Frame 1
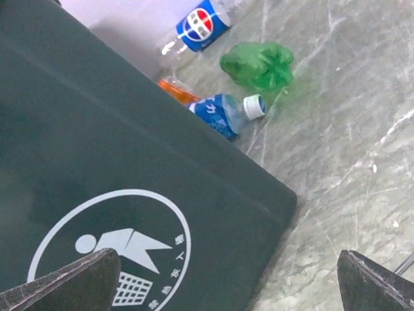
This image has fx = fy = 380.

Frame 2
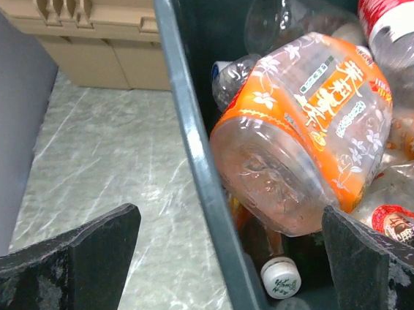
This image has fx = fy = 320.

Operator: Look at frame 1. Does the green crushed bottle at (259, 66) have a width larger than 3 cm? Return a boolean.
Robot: True
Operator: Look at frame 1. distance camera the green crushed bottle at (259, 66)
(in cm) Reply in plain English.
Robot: Seen from the camera, the green crushed bottle at (259, 66) lies at a depth of 47.3 cm.
